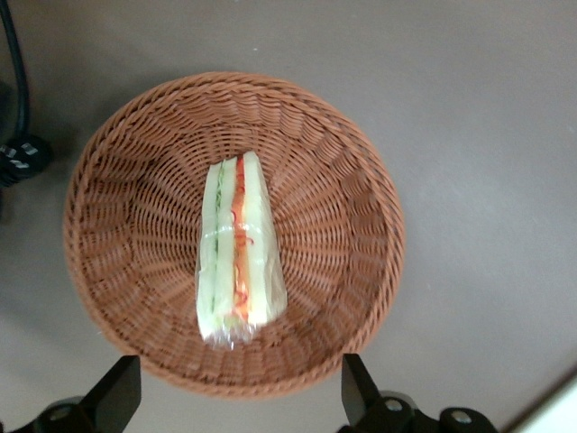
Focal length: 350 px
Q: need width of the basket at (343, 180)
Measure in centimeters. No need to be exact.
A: 29 cm.
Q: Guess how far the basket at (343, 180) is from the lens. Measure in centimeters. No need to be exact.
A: 33 cm.
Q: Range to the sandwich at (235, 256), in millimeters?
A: 255 mm.
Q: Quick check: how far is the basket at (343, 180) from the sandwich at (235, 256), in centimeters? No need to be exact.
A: 13 cm.
